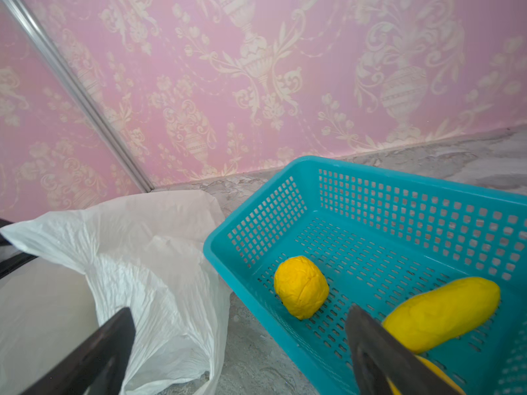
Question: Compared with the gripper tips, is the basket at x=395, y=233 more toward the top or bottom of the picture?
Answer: Top.

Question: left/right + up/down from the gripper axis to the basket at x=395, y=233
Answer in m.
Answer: 0.242 m to the right, 0.117 m down.

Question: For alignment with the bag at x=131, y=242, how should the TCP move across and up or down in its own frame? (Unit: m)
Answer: 0.126 m to the left, 0.084 m down.

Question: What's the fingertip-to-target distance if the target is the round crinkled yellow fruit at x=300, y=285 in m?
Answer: Approx. 0.225 m.

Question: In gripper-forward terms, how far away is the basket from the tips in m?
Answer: Approx. 0.211 m.

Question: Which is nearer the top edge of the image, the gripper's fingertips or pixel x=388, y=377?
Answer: The gripper's fingertips.

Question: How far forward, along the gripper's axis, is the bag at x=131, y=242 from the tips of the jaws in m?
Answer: Approx. 0.155 m.

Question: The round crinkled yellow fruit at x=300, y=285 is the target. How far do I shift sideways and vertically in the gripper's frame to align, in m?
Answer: 0.086 m to the right, 0.147 m down.

